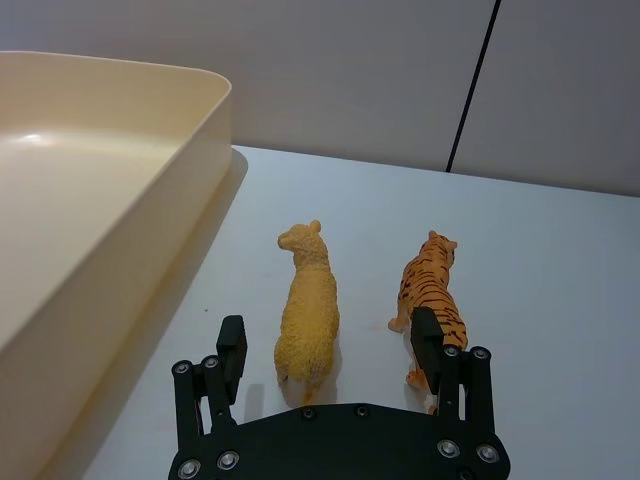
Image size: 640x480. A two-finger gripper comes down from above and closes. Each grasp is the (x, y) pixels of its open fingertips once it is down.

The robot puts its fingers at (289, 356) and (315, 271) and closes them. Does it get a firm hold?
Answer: No

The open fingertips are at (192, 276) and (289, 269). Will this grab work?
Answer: No

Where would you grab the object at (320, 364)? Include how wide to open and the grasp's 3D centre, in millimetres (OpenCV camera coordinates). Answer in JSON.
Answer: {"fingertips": [[264, 307], [352, 309]], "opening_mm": 47, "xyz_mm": [-7, 37, 210]}

